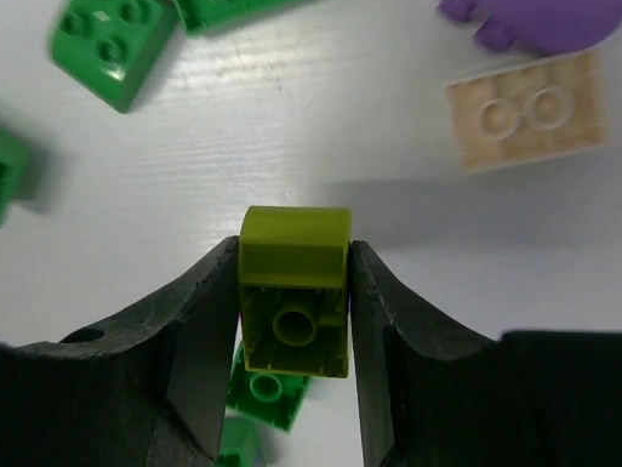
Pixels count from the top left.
At full length, the tan brick at (528, 110) measures close to 5.0 centimetres.
The tan brick at (528, 110) is approximately 3.2 centimetres in width.
From the viewpoint of this photo, the yellow-green brick at (295, 317) is 14.3 centimetres away.
From the yellow-green brick at (295, 317) to the tan brick at (528, 110) it is 10.3 centimetres.
